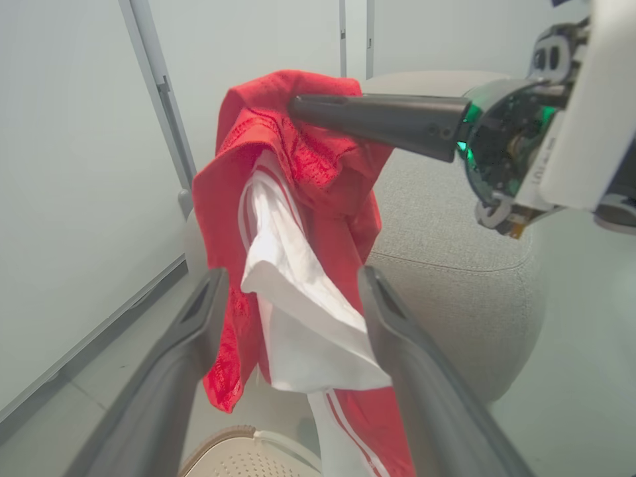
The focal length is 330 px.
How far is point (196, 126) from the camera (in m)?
0.863
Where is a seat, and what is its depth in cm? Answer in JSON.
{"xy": [452, 246], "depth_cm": 38.7}
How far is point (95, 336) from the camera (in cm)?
72.3
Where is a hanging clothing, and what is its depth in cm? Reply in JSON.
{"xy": [305, 166], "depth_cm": 16.1}
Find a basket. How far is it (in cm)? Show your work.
Position in the image: (236, 457)
Endpoints: (195, 451), (310, 451)
Apparent span = 310 - 195 = 115 px
True span ≈ 15.2 cm
Depth = focal length · true span / apparent span = 330 · 15.2 / 115 = 43.6 cm
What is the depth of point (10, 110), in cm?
50.0
